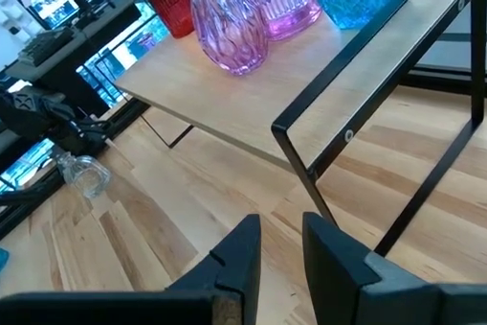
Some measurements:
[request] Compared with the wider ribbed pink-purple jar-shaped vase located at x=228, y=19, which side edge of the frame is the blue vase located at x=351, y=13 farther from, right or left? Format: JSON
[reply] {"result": "left"}
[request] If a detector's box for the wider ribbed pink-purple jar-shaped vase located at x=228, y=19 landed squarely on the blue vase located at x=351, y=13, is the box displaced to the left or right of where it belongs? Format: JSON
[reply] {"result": "right"}
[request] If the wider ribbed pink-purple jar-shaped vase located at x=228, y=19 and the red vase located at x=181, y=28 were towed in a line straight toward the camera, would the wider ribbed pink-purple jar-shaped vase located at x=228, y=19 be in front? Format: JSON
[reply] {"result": "yes"}
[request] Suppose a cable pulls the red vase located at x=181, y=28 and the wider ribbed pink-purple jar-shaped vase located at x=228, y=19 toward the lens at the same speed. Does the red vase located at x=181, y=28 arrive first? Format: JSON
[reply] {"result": "no"}
